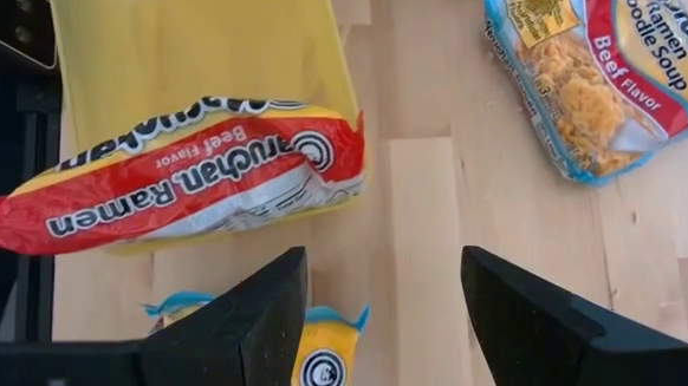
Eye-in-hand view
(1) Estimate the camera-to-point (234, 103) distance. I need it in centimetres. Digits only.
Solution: 12.1
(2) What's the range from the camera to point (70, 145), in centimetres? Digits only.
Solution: 22.8
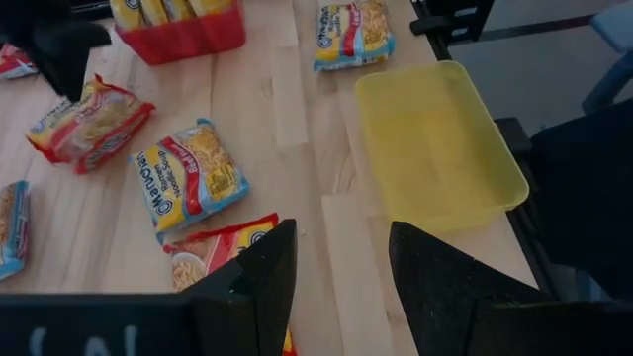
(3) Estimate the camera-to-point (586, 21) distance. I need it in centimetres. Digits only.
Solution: 160.3
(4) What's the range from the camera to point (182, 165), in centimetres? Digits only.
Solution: 37.4
